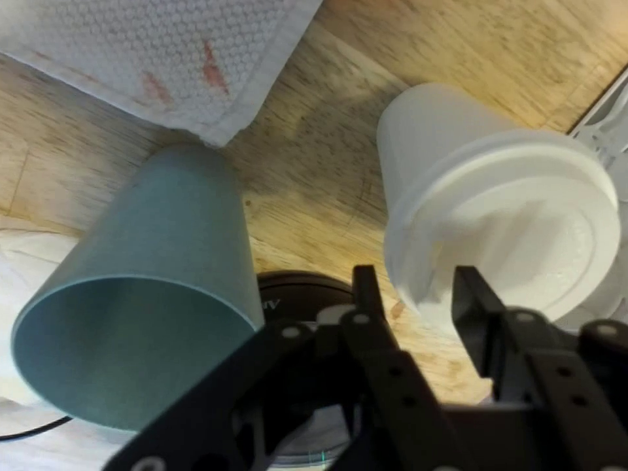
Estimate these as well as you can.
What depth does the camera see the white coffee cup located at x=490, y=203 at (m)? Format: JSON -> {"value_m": 0.151}
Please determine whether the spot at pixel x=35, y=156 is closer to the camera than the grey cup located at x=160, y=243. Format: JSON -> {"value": false}
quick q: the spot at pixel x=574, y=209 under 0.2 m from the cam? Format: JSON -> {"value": true}
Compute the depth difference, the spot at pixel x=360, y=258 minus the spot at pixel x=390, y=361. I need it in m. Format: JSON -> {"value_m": 0.223}
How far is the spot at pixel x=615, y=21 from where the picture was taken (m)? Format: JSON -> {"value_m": 0.241}
